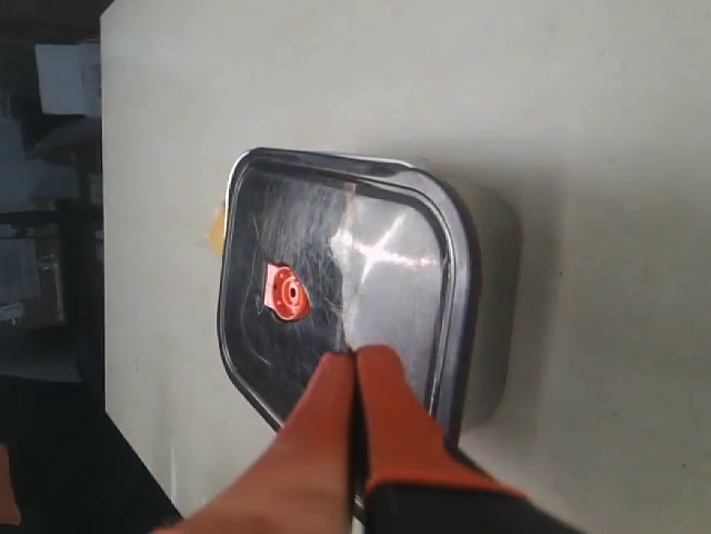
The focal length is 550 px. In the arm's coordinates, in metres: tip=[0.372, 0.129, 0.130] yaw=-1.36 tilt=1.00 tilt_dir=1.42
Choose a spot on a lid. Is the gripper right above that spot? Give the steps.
Lid: at (334, 279)
Spot straight below the gripper: (690, 326)
Offset right in the image ≈ -0.134 m
Offset up in the image ≈ 0.007 m
Image right, in the arm's axes = (cos(yaw), sin(yaw)) = (cos(-1.36), sin(-1.36)) = (0.209, -0.978)
Image up, in the arm's axes = (-sin(yaw), cos(yaw)) = (0.978, 0.209)
Move = offset right × image right + offset up × image up = -0.134 × (0.209, -0.978) + 0.007 × (0.978, 0.209) = (-0.021, 0.133) m
New position = tip + move = (0.372, 0.129) + (-0.021, 0.133) = (0.351, 0.262) m
Length of the move = √((-0.021)² + 0.133²) = 0.135 m
Lined up (within 0.02 m)? 0.135 ≥ 0.02, so no
